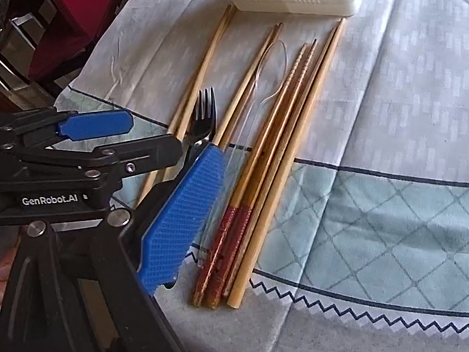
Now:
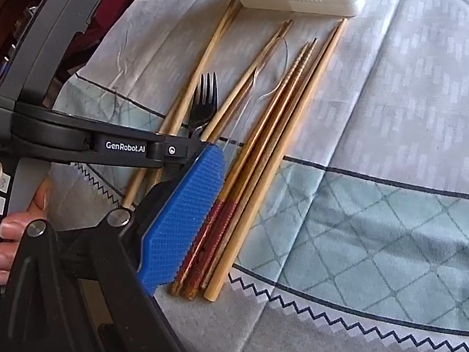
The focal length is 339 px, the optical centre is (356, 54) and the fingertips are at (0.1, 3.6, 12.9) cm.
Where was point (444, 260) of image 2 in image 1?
[459, 248]
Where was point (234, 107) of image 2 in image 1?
[239, 112]
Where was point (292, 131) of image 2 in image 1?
[300, 133]
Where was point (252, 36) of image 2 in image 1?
[250, 40]
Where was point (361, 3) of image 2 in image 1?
[358, 2]
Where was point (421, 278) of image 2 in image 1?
[440, 266]
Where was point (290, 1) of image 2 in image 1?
[286, 3]
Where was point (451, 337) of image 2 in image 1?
out of view
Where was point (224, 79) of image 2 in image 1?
[225, 85]
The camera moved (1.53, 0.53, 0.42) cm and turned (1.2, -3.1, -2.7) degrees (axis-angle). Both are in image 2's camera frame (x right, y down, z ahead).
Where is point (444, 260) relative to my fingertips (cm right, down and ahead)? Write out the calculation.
In image 1: (459, 248)
Lens distortion: too large to triangulate
Estimated depth ≈ 15.9 cm
Right of the camera ≈ 4.9 cm
Down from the camera ≈ 11.5 cm
From the fingertips = (right, down, depth) - fingertips = (4.9, 11.5, 15.9) - (0.1, 3.6, 12.9) = (4.8, 7.9, 3.0) cm
If I closed now, would that point be between the fingertips? no
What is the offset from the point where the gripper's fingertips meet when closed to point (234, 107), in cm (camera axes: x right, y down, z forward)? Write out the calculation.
In image 1: (239, 112)
Lens distortion: small
Corrected for the turn = (239, 112) rotated by (-1.2, 3.1, 2.7) degrees = (256, 113)
Shift in x = 256 - 234 = 22 px
Pixels from centre = 256 - 356 = -100 px
Depth = (focal length · move right - pixels from centre · move ahead) / shift = (339 · 1.53 - (-100) · 0.42) / 22 = (518.67 - (-42)) / 22 = 560.67 / 22 = 25.5 cm
Right of the camera ≈ -9.7 cm
Down from the camera ≈ 4.2 cm
From the fingertips = (right, down, depth) - fingertips = (-9.7, 4.2, 25.5) - (0.1, 3.6, 12.9) = (-9.8, 0.6, 12.6) cm
If I closed now, would that point be between the fingertips? no
